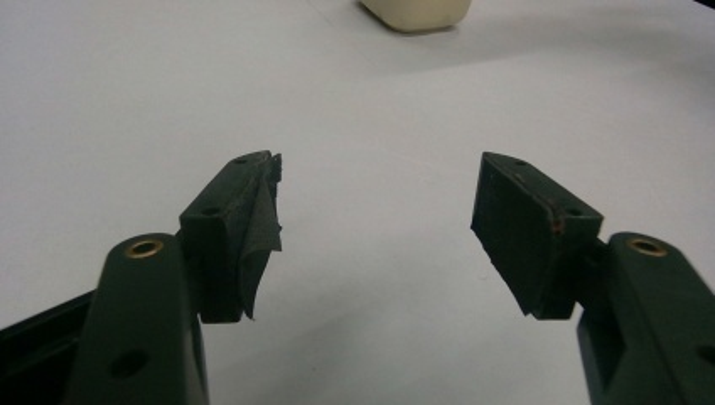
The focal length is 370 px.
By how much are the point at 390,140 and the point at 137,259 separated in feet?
0.505

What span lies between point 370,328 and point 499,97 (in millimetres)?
194

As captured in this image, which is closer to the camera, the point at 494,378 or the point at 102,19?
the point at 494,378

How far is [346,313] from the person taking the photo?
13.5cm

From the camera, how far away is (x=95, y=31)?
23.4 centimetres

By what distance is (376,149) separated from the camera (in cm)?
19.7

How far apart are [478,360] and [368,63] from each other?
0.668 ft

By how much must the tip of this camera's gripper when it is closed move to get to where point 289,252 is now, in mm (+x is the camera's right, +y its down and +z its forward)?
(-32, 25, 40)

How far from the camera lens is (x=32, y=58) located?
20.6 cm

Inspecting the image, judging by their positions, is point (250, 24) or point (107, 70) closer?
point (107, 70)

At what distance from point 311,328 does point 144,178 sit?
0.332ft

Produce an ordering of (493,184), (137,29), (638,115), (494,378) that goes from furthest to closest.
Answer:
(638,115)
(137,29)
(494,378)
(493,184)

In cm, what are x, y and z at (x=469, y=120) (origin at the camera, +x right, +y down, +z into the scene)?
(7.0, -5.2, 22.9)

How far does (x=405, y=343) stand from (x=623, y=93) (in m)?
0.281

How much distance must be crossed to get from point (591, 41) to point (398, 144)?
0.912 feet

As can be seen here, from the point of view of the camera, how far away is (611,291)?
2.63 inches

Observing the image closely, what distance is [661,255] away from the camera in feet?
0.224

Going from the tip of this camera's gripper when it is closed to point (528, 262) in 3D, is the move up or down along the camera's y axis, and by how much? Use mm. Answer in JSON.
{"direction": "down", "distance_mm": 18}

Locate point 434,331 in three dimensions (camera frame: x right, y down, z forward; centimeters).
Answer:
(2.8, 4.7, 13.5)

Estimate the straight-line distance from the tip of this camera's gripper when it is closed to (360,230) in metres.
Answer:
0.055

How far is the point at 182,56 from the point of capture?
0.750ft

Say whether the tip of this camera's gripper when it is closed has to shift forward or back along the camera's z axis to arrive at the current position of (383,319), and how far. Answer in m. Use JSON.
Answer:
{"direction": "forward", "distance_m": 0.027}

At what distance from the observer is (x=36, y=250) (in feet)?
0.434

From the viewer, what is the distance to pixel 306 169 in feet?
0.589

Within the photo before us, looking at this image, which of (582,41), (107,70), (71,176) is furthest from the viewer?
(582,41)

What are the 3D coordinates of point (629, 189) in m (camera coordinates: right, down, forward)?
(0.156, -0.008, 0.208)
